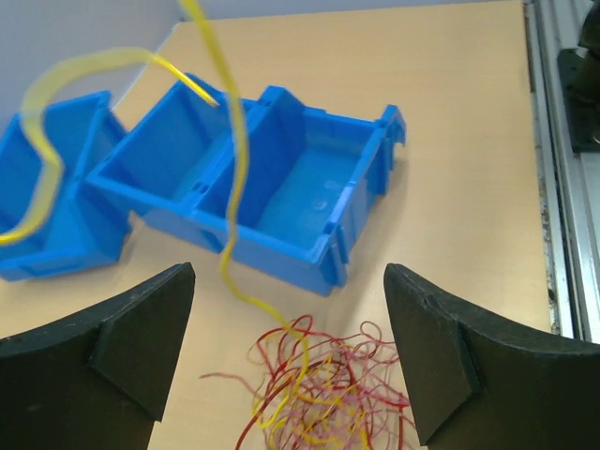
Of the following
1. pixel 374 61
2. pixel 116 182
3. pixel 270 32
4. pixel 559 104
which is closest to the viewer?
pixel 116 182

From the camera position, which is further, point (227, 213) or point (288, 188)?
point (288, 188)

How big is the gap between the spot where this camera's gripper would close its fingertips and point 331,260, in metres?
0.208

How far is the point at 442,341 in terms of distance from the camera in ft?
0.299

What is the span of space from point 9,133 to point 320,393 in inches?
21.31

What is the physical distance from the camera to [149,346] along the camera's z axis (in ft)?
0.355

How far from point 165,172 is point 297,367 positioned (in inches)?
12.65

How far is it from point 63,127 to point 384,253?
1.656 ft

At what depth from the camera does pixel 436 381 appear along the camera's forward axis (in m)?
0.096

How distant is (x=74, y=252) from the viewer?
44.0 cm

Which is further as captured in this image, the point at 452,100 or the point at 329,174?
the point at 452,100

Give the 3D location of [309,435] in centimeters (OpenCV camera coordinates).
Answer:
(0.7, 18.8, 33.3)

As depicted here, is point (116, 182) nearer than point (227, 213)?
No

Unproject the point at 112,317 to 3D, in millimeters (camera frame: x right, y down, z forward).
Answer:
(-47, 21, 90)

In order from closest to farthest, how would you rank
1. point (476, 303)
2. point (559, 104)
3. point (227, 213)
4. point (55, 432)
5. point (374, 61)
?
1. point (55, 432)
2. point (476, 303)
3. point (227, 213)
4. point (559, 104)
5. point (374, 61)

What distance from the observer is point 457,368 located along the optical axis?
0.082 m

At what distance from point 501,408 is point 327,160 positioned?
463mm

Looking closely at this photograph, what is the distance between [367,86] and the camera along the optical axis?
0.585 m

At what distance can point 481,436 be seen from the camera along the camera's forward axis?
76 millimetres

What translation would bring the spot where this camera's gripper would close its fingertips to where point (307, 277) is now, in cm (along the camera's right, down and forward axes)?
(1.1, 3.1, 22.6)

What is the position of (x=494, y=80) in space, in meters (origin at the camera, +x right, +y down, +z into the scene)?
(0.283, -0.221, 0.536)

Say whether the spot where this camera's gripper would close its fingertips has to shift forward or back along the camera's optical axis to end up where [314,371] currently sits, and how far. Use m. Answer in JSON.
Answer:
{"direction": "forward", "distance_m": 0.214}

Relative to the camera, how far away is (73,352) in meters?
0.073

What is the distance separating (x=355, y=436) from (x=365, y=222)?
0.230 meters

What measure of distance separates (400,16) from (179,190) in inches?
20.33

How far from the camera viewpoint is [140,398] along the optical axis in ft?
0.335

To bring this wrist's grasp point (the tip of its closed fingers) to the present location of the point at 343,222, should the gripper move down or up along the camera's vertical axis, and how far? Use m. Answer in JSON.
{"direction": "up", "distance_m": 0.024}
